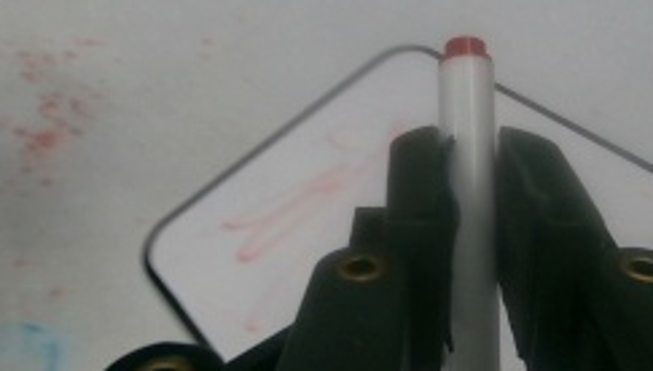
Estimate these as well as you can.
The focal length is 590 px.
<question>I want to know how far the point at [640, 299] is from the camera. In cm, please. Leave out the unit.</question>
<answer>6.0</answer>
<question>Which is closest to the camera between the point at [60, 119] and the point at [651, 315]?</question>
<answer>point at [651, 315]</answer>
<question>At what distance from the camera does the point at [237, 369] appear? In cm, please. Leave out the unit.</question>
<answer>6.8</answer>
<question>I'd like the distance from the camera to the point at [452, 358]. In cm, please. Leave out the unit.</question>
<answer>8.7</answer>
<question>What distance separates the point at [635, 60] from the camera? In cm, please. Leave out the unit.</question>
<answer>24.2</answer>
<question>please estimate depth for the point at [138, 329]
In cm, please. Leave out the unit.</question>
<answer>23.5</answer>
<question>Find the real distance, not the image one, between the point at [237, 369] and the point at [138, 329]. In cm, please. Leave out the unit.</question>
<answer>18.0</answer>
